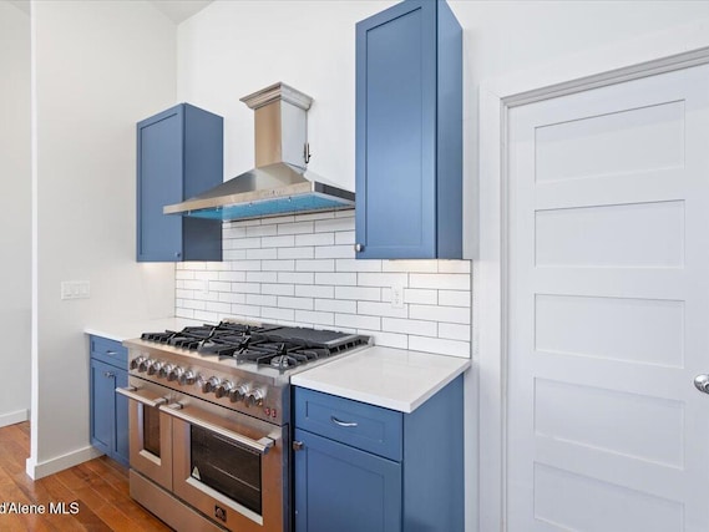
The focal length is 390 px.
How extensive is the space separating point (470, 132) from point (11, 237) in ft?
12.8

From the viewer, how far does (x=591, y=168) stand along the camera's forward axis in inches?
64.7

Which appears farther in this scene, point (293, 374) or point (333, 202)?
point (333, 202)

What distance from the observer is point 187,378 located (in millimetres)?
1949

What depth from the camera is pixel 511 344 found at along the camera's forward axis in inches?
72.7

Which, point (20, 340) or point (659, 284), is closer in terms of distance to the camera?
point (659, 284)

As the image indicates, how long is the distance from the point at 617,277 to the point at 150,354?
2.31 metres

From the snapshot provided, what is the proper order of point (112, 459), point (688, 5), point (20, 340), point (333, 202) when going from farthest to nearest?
1. point (20, 340)
2. point (112, 459)
3. point (333, 202)
4. point (688, 5)

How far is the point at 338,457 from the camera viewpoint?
148cm

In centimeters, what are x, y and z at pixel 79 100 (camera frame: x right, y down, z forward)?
(-197, -118, 277)

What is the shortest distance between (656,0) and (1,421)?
16.9 ft

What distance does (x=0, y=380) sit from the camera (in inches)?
132

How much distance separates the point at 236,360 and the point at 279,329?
667 millimetres

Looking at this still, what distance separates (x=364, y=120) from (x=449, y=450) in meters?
1.54

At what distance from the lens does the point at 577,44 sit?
1623 millimetres

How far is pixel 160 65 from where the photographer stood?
3247 millimetres

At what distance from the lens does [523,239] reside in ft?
5.92

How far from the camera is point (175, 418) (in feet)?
6.60

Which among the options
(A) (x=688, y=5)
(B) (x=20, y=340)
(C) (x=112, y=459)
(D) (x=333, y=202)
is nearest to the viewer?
(A) (x=688, y=5)

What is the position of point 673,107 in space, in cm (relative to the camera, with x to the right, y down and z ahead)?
(120, -60, 149)

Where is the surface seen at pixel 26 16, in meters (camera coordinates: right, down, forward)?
(-2.95, -2.24, 3.47)

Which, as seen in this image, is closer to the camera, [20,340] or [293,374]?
[293,374]

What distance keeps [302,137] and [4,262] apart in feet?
9.76
